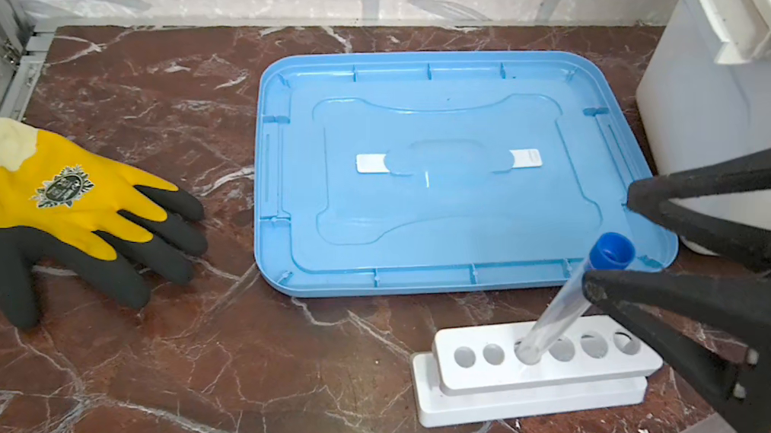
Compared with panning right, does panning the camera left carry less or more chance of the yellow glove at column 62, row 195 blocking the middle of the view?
more
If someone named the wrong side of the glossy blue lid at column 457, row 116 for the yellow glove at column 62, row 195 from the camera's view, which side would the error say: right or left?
right
